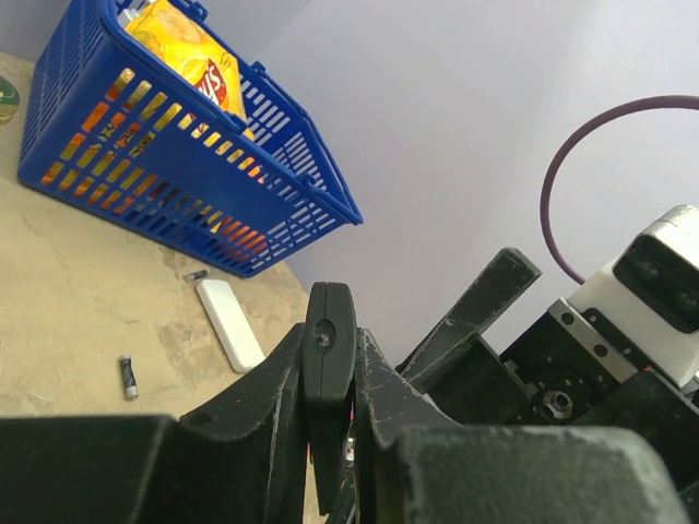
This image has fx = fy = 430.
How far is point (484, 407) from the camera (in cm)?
23.0
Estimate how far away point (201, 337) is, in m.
0.51
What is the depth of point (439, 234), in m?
0.78
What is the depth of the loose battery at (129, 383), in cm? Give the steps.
Real span ≈ 4.3 cm
Edges: (125, 356), (132, 400)
Span in the image = √((132 − 125)² + (400 − 356)²) = 45 px
Depth = focal length × real span ÷ span in the image = 430 × 4.3 ÷ 45 = 41.1 cm
